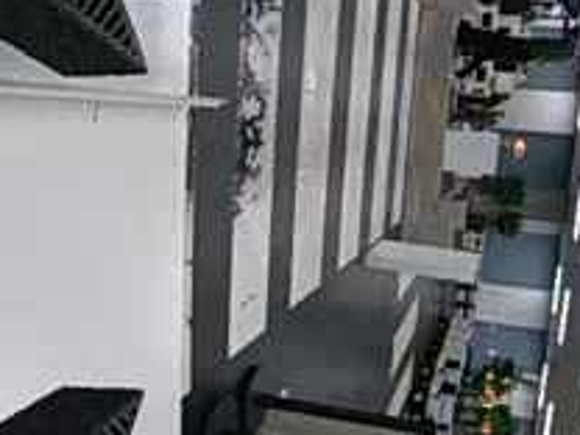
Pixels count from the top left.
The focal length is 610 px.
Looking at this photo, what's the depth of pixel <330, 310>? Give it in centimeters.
Roughly 414.7 cm
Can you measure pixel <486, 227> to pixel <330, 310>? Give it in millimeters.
Roughly 10855 mm
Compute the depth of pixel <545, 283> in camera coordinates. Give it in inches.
Roughly 540.1 in
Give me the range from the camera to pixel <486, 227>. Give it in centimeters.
Roughly 1404.9 cm
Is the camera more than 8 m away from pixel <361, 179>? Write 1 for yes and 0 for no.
0
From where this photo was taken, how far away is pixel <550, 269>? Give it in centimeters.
Roughly 1367.0 cm
